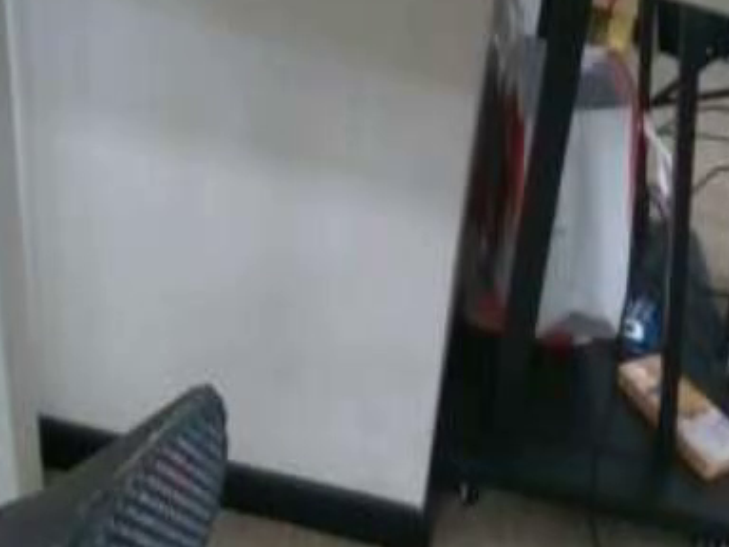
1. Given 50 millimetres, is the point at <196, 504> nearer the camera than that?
No
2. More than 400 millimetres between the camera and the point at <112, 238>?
Yes
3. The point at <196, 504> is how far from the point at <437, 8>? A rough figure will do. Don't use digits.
Seven hundred sixty-five millimetres
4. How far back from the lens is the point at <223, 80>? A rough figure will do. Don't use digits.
Nine hundred ten millimetres
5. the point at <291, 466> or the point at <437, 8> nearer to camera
The point at <437, 8>
